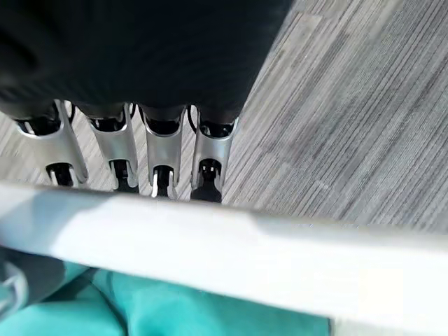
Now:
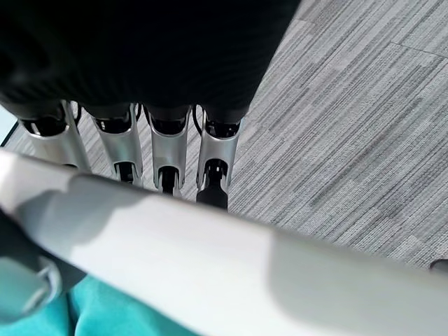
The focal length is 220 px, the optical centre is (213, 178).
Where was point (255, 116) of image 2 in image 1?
hidden
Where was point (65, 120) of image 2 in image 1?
on the gripper
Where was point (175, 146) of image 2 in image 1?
moved
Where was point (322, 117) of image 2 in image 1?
hidden
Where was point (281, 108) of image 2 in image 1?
hidden
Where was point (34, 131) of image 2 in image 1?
on the gripper
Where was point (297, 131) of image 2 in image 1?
hidden
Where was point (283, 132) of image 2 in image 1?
hidden
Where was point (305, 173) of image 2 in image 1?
hidden
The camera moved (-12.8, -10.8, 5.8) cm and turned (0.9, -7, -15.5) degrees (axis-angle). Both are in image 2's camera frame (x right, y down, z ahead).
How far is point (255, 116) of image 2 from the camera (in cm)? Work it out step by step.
Same point in image 1: hidden, so can't triangulate
Estimated depth: about 95.1 cm
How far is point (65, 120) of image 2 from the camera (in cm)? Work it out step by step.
Same point in image 1: it moves with the camera, so can't triangulate
Estimated depth: about 10.7 cm
